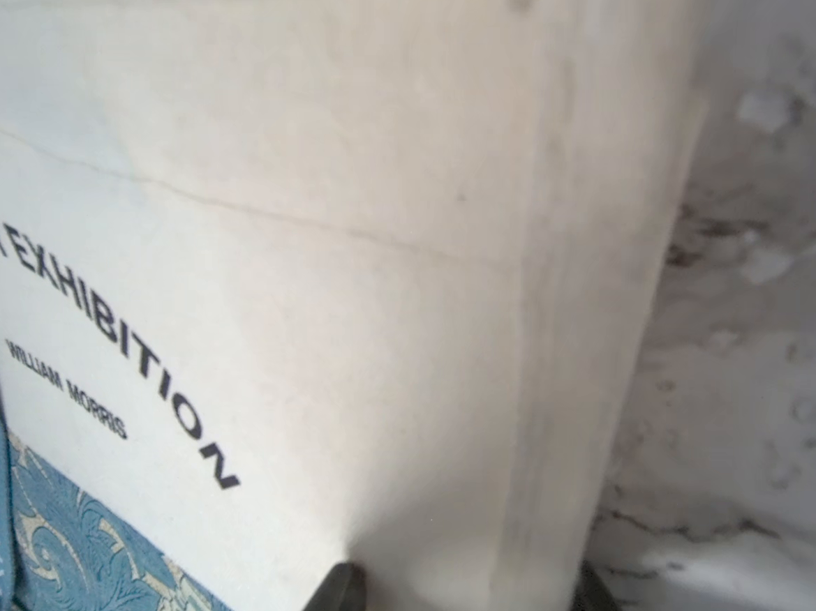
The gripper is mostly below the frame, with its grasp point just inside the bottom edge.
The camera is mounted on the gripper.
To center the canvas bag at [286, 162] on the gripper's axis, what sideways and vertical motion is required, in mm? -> 22mm left and 78mm up, then it's aligned.
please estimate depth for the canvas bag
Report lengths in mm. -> 62mm, roughly.
